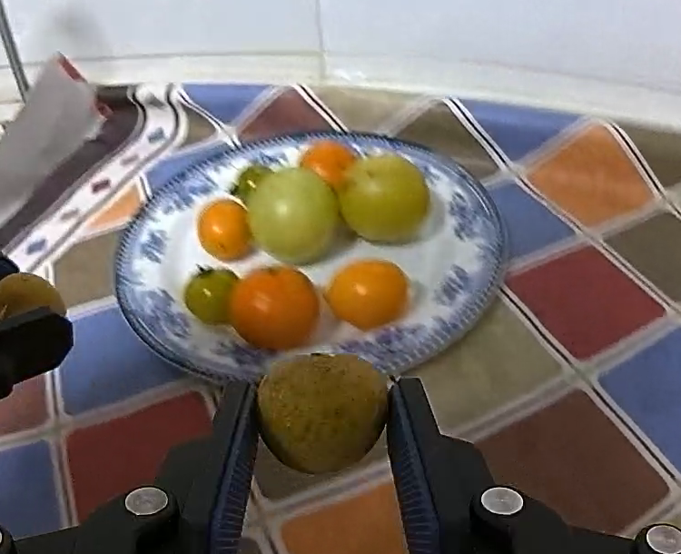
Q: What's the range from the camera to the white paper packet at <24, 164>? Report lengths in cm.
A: 37.9 centimeters
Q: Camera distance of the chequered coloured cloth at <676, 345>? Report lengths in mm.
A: 243 millimeters
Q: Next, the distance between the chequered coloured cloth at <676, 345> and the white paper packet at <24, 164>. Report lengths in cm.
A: 45.2 centimeters
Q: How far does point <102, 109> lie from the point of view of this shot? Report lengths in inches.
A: 17.4 inches
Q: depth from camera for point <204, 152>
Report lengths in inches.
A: 16.2 inches
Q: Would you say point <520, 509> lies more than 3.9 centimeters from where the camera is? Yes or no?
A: yes
